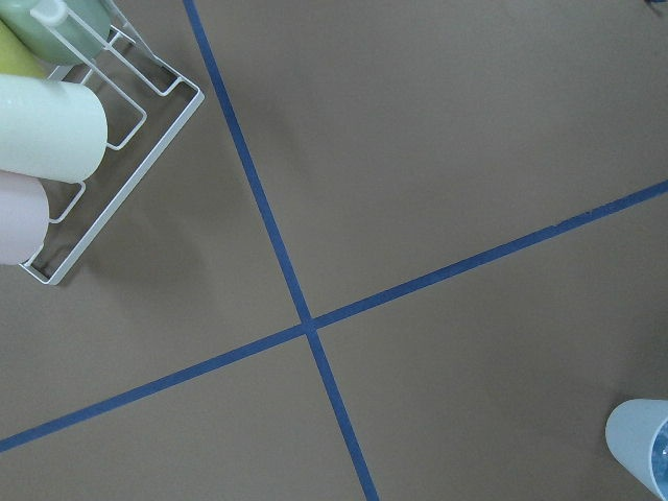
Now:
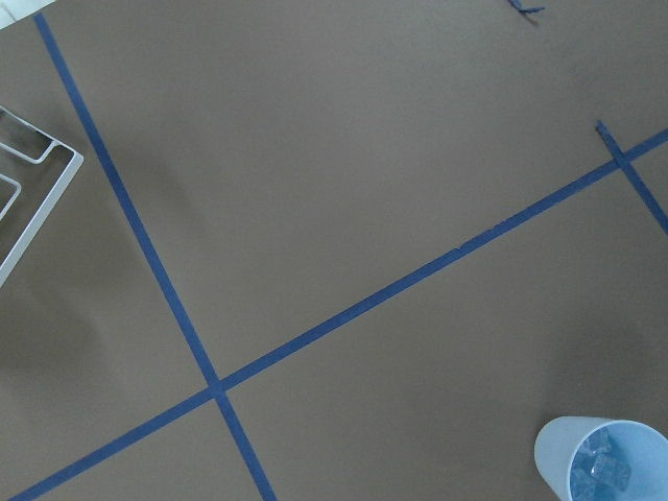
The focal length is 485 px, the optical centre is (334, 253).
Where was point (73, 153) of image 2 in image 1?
[197, 91]
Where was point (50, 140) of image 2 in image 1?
[176, 76]
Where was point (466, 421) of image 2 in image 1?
[541, 389]
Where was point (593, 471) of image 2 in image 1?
[662, 451]
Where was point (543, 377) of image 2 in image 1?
[622, 358]
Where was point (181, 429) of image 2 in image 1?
[271, 358]
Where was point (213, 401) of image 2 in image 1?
[304, 337]
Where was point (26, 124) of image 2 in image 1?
[154, 57]
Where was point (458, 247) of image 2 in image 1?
[555, 225]
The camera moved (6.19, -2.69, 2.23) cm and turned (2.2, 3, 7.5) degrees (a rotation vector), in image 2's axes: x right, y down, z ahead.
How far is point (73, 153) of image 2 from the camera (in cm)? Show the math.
Same point in image 1: (197, 91)
Lens distortion: small
Without the rotation = (197, 91) rotated by (-2.2, -3, -7.5) degrees = (152, 130)
Shift in x = 152 - 73 = 79 px
Pixels from centre = 152 - 334 = -182 px
Depth = (focal length * move right - pixels from centre * move ahead) / shift = (485 * 6.19 - (-182) * 2.23) / 79 = (3002.15 - (-405.86)) / 79 = 3408.01 / 79 = 43.1 cm
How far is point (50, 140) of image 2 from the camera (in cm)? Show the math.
Same point in image 1: (176, 76)
Lens distortion: small
Without the rotation = (176, 76) rotated by (-2.2, -3, -7.5) degrees = (129, 117)
Shift in x = 129 - 50 = 79 px
Pixels from centre = 129 - 334 = -205 px
Depth = (focal length * move right - pixels from centre * move ahead) / shift = (485 * 6.19 - (-205) * 2.23) / 79 = (3002.15 - (-457.15)) / 79 = 3459.3 / 79 = 43.8 cm
